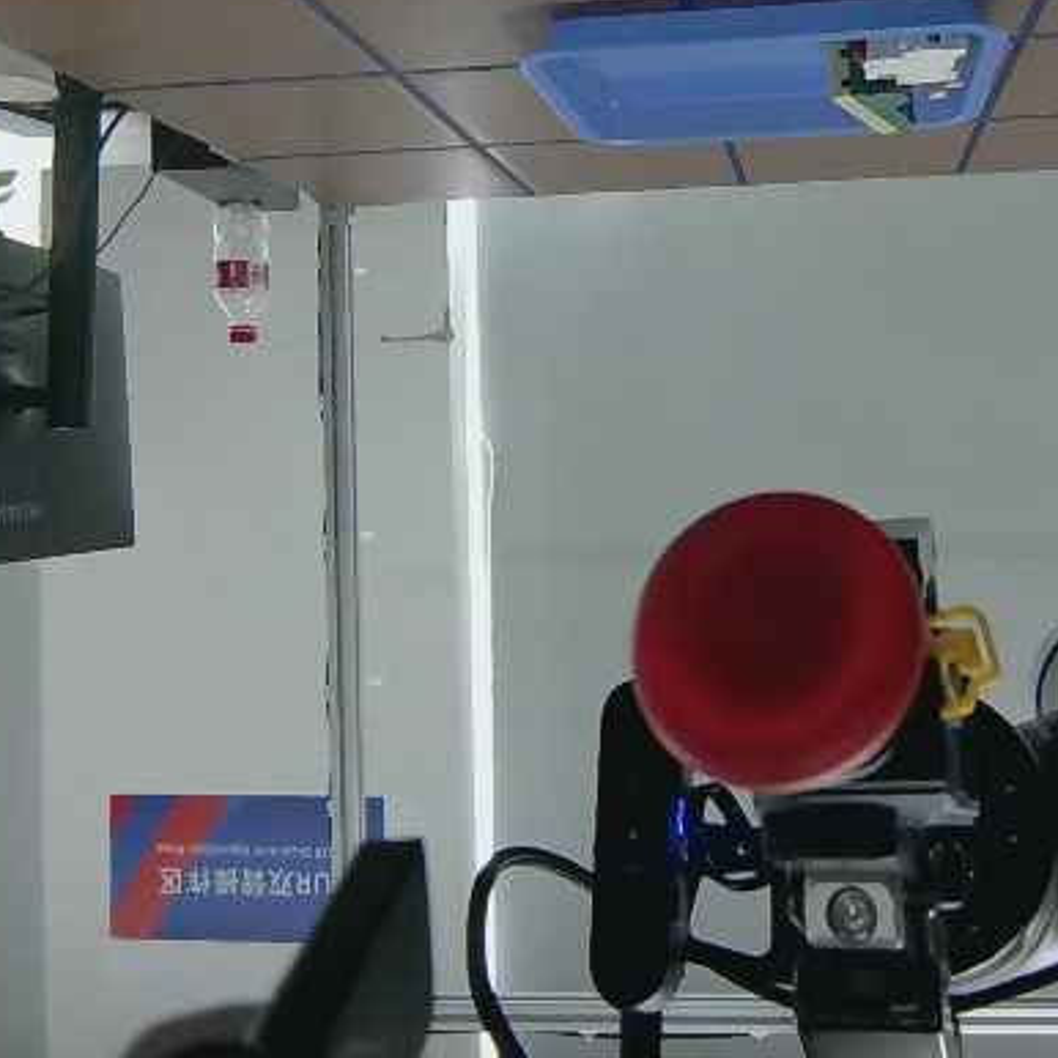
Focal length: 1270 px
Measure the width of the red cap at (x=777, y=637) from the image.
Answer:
5.0 cm
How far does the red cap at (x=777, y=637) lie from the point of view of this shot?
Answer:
21.2 cm
